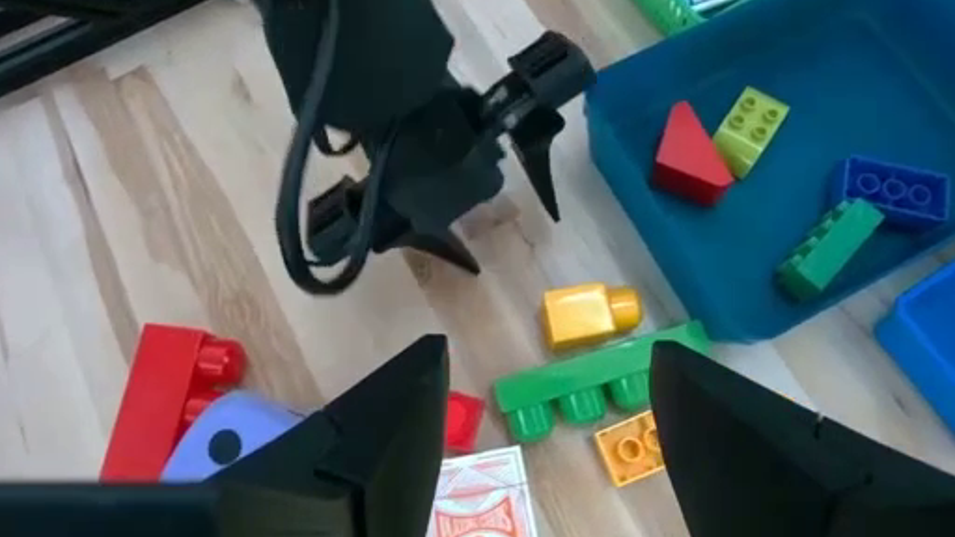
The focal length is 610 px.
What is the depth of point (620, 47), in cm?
45.3
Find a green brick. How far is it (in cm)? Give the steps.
Location: (847, 226)
Edges: (788, 293), (868, 203)
Apparent span = √((868 - 788)² + (293 - 203)²) = 120 px
Physical span ≈ 7.3 cm
Depth = focal length × physical span / apparent span = 610 × 7.3 / 120 = 37.1 cm
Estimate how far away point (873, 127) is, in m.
0.42
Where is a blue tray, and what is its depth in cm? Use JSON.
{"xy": [916, 86], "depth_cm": 42.8}
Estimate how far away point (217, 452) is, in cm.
29.7
